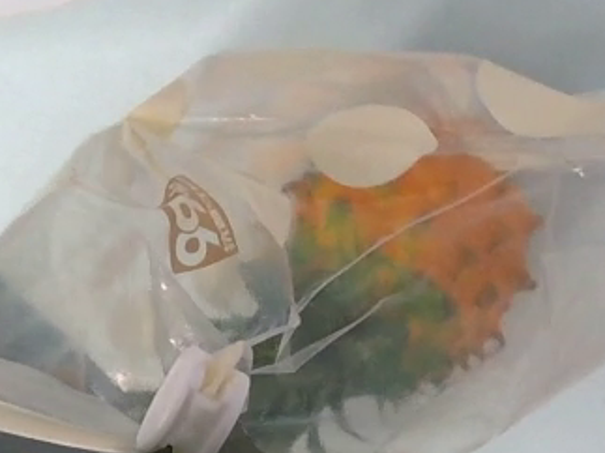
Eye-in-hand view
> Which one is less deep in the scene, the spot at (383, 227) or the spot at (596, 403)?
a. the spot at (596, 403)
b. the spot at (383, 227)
b
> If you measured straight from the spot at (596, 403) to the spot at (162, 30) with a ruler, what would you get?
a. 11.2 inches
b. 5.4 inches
a
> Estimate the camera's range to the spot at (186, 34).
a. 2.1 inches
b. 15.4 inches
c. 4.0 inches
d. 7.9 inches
b
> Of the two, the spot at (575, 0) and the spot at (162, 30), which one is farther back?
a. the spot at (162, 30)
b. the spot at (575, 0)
a
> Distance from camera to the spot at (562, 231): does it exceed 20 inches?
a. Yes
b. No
b
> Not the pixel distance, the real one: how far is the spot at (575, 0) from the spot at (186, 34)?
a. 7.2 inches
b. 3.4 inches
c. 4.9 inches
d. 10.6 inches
a
